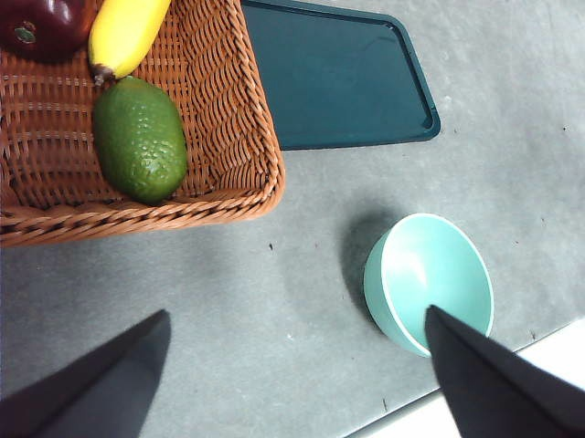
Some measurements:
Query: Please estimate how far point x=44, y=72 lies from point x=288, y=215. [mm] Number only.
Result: 205
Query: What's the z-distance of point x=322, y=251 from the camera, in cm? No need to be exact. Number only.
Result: 36
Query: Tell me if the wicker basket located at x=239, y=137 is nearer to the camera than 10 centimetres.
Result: no
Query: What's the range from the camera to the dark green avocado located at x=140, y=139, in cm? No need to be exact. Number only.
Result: 25
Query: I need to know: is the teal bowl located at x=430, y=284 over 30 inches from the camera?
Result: no
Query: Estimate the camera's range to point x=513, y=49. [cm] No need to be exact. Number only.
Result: 65
